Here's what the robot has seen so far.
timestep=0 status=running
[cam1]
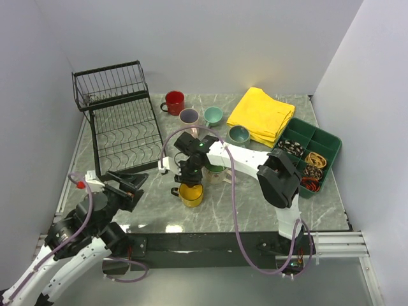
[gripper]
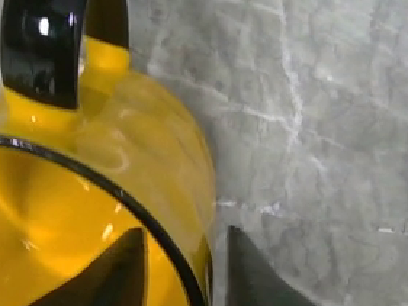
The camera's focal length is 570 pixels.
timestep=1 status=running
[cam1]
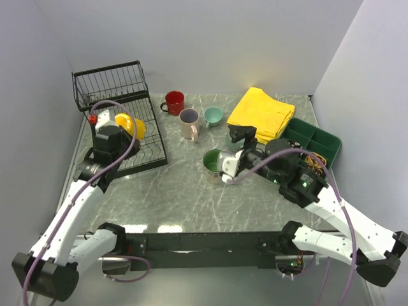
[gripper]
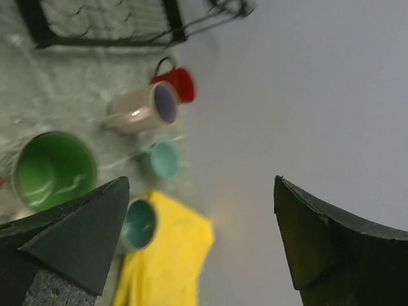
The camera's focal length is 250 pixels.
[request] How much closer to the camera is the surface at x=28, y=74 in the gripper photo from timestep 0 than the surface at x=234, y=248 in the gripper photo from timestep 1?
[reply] 23.7 inches
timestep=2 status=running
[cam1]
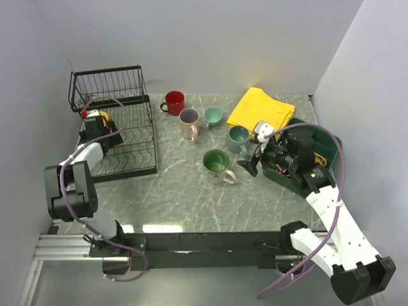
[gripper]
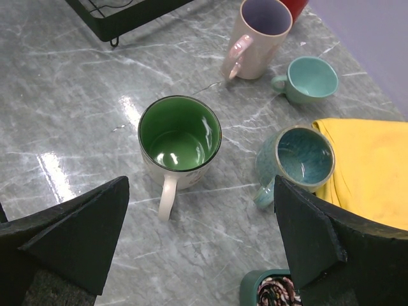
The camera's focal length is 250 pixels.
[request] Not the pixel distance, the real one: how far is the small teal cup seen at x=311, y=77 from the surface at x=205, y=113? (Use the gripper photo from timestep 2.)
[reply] 10.2 inches
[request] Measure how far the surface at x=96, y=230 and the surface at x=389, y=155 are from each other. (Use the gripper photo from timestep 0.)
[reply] 4.1 inches
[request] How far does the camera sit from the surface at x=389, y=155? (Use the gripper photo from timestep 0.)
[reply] 7.4 inches
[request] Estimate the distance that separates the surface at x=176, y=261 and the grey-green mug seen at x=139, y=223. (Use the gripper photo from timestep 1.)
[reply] 6.7 inches
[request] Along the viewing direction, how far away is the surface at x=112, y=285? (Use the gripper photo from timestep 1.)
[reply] 18.4 inches
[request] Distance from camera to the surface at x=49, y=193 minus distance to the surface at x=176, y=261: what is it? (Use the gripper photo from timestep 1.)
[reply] -8.7 inches
